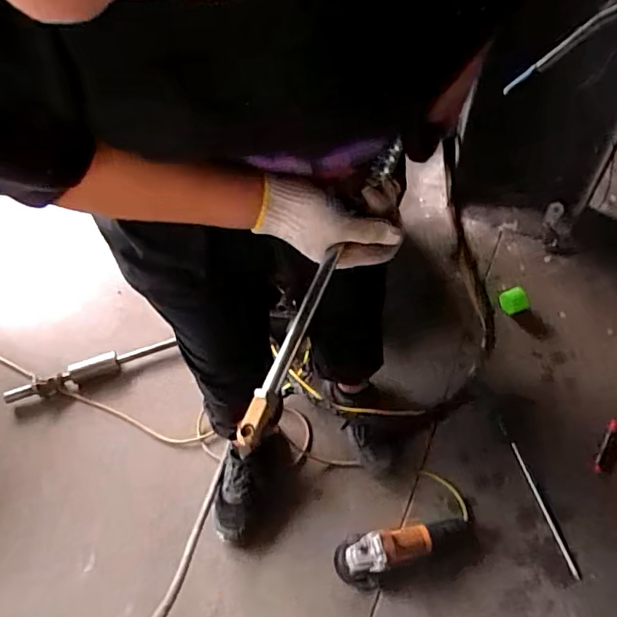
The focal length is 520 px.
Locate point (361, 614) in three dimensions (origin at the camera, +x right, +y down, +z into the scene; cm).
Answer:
(10.7, 62.1, 104.7)

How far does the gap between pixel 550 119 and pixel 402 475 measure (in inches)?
45.18

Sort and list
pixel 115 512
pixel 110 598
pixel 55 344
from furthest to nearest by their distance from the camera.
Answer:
1. pixel 55 344
2. pixel 115 512
3. pixel 110 598

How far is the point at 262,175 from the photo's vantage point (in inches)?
20.50

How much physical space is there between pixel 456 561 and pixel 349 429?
1.175 feet

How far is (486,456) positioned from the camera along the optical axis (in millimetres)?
1235

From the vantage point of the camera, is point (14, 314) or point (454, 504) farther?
point (14, 314)

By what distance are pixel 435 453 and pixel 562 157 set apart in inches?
38.38

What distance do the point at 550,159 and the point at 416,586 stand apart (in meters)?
1.272

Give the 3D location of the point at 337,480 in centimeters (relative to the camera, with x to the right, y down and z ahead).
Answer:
(6.7, 40.0, 119.6)

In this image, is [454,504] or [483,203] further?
[483,203]

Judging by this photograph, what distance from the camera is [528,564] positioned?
1.081 m

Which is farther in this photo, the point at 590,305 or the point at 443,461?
the point at 590,305

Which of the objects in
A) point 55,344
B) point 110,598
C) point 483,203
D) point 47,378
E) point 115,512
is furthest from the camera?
point 483,203

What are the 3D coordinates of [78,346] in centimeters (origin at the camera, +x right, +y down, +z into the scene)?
(-68.2, 11.4, 152.9)

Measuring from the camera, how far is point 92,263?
5.389 ft

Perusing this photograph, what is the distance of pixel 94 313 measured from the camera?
61.86 inches

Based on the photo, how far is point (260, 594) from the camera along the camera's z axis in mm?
1083

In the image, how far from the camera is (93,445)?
131.3 cm

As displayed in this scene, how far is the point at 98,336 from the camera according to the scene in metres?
1.537

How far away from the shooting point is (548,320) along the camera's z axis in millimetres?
1507

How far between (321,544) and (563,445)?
0.626m

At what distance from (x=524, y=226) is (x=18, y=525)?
1639mm
